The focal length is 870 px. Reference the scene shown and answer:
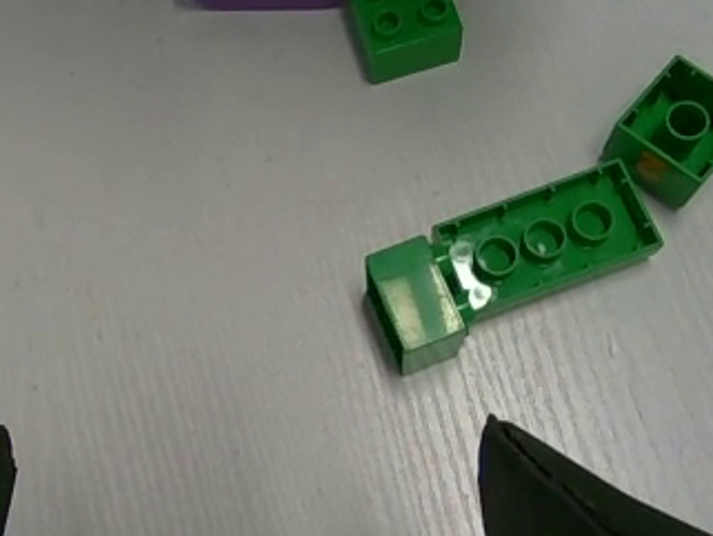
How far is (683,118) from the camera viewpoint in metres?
0.29

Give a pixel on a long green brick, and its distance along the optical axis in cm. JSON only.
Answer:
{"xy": [520, 254], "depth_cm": 28.3}

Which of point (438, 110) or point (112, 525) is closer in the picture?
point (112, 525)

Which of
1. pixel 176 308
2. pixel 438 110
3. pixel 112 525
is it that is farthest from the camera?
pixel 438 110

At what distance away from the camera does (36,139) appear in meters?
0.31

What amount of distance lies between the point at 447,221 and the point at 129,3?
0.489 feet

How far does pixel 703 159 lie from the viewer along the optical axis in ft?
0.94

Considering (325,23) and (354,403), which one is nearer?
(354,403)

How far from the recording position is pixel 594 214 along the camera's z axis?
0.940ft

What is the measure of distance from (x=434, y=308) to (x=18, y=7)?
7.95 inches

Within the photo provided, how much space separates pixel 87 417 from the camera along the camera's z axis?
0.906ft

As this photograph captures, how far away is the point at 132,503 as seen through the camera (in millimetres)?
266

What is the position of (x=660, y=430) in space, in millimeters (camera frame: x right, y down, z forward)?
(92, 50, 270)

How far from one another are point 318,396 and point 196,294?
54 millimetres

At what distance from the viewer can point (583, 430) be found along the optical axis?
0.888 feet

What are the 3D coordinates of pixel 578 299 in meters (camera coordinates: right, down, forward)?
(0.070, 0.010, 0.285)

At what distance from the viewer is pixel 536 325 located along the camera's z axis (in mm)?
282

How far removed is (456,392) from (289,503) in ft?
0.21
